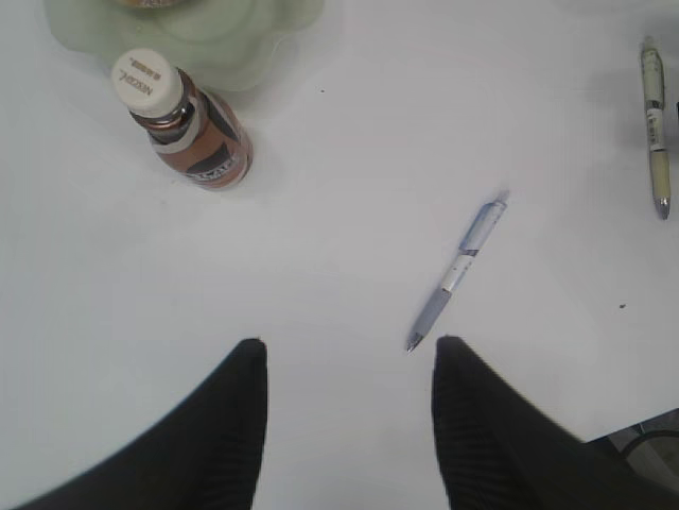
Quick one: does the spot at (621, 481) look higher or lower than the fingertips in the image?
Lower
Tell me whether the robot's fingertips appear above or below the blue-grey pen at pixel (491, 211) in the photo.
Below
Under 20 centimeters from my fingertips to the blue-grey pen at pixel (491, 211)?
No
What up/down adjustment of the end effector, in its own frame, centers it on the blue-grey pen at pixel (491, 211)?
5.6 centimeters down
